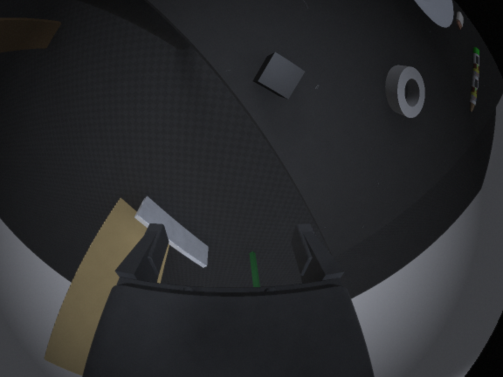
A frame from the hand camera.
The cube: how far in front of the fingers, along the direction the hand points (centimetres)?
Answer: 5 centimetres
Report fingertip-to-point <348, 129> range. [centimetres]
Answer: 16 centimetres
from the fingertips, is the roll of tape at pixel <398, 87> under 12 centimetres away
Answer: No
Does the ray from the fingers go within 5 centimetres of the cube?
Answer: No
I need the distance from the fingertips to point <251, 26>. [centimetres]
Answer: 16 centimetres
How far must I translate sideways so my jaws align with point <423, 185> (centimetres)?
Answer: Right by 34 centimetres
